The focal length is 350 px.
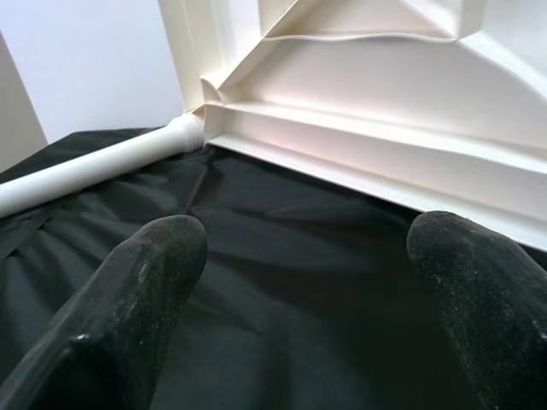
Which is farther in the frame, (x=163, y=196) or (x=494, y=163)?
(x=163, y=196)

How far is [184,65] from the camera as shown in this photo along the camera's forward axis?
416 mm

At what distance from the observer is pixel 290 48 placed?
31.3cm

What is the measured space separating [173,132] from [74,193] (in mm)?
131

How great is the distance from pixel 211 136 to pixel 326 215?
21.7cm

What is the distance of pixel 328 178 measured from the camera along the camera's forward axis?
0.337m

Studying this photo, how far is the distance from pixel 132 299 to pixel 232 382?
0.128m

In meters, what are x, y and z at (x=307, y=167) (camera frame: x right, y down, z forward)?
(0.030, -0.038, 0.355)

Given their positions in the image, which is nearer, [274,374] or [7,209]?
[274,374]

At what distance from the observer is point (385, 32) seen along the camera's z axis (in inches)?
9.52

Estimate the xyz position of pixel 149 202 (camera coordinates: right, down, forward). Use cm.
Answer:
(-13.0, -0.2, 35.1)

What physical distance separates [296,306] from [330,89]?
0.640 feet

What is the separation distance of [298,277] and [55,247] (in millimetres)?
208

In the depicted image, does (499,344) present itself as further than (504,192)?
No

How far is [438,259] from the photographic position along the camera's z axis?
0.085m

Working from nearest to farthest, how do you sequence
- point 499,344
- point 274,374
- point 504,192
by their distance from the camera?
point 499,344
point 274,374
point 504,192

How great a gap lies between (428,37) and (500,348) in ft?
0.700

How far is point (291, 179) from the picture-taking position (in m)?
0.378

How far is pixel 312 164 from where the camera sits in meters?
0.351

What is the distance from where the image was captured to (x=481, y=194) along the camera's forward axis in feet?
0.794

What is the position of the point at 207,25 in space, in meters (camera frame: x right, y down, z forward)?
(-0.080, -0.203, 0.388)

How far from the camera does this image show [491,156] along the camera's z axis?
0.733ft

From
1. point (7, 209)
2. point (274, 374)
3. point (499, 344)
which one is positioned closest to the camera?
point (499, 344)
